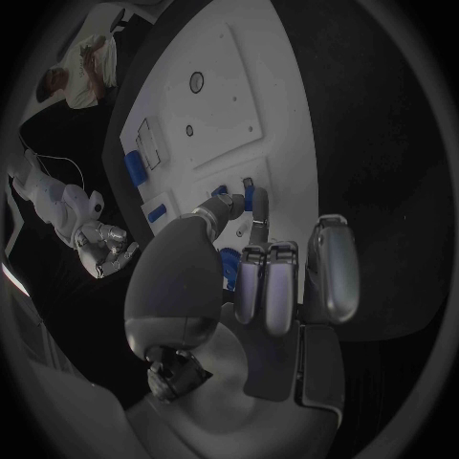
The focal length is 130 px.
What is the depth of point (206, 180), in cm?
17.3
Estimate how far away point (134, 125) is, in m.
0.20
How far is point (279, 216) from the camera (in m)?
0.16
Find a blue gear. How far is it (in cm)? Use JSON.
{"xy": [229, 257], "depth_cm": 21.8}
